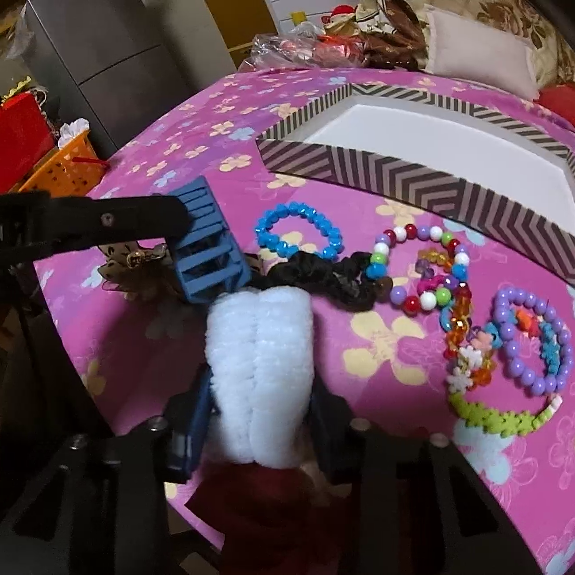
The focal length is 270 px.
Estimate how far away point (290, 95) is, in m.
0.417
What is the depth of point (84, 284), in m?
0.254
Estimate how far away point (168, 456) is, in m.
0.069
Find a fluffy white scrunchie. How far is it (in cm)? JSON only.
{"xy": [260, 334], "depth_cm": 10.9}
